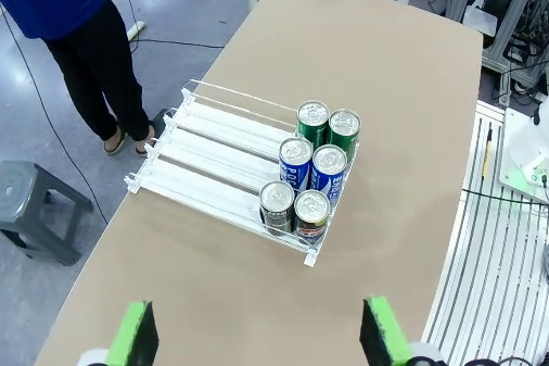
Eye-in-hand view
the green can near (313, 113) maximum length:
74 millimeters
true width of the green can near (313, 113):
47 millimeters
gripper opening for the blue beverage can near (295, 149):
45 millimeters
